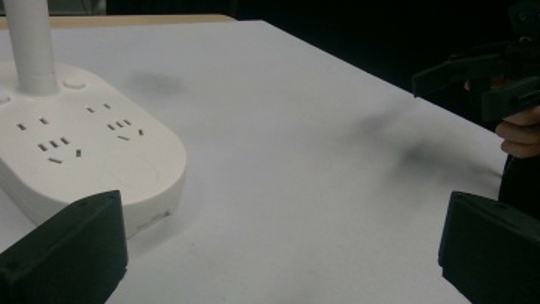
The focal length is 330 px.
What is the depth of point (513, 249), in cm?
6.7
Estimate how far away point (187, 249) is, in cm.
19.8
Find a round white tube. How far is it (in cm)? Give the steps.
Pixel: (38, 74)
Edges: (13, 50), (51, 43)
Size in the image = sqrt((51 - 13)^2 + (50 - 43)^2) = 39 px
Physical size: about 2.3 cm
Depth = focal length * physical size / size in the image = 330 * 2.3 / 39 = 19.5 cm
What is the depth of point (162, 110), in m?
0.309
